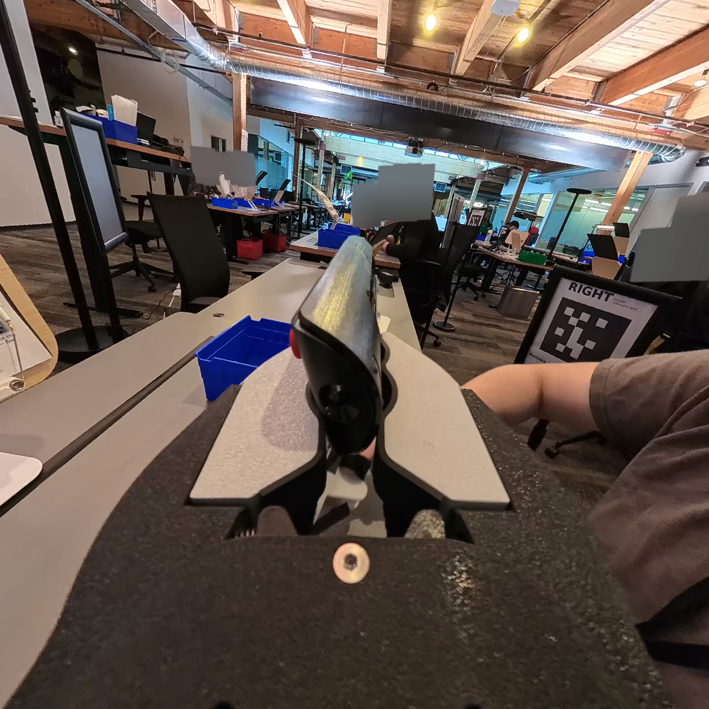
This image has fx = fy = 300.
> Depth order question: does the blue bin at (237, 351) come after the surface at (355, 44) going away from the camera? Answer in JSON.
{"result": false}
> Going by depth from the camera, is the black remote at (339, 345) the nearer one relative to the standing board at (96, 184)? Answer in JSON.
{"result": true}
> From this vantage point, how far off is the grey bench at (96, 383) (centimetres)? Answer in JSON.
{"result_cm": 54.4}
> Tell me the distance between the camera and the framed sign at (591, 326). In centimetres, please. Answer in JSON.
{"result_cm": 71.5}
> Of the two, the surface at (688, 96) and the surface at (312, 293), which is closest to the camera? Answer in JSON.
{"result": "surface at (312, 293)"}
> Where along the depth axis is the surface at (463, 20), counting from the camera (centimetres)? Answer in JSON.
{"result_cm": 393.8}
